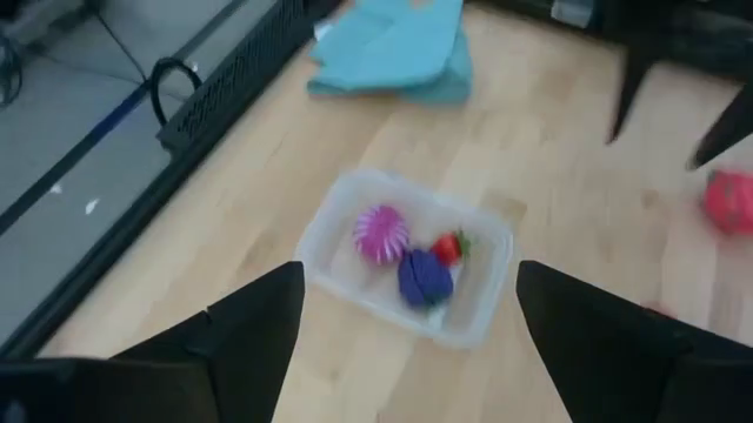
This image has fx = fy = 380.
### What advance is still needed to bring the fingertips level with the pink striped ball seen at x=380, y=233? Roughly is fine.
23cm

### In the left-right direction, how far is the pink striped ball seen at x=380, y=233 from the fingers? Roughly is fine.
1cm to the left

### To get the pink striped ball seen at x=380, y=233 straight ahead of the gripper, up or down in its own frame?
down

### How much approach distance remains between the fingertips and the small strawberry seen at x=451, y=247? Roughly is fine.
23cm

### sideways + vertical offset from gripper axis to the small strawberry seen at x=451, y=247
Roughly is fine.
6cm to the right; 10cm down

